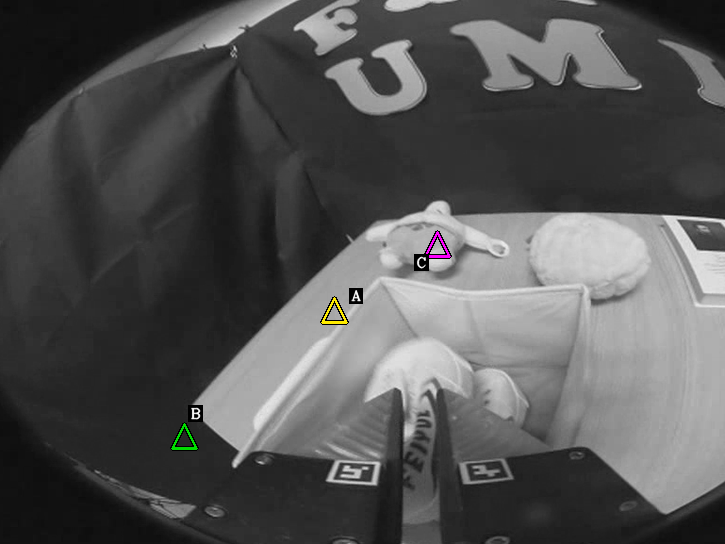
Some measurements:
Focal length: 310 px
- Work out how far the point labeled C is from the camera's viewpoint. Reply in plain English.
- The point labeled C sits 46.9 cm from the camera.
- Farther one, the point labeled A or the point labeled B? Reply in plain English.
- Seen from the camera, of the point labeled A and the point labeled B the further one is the point labeled B.
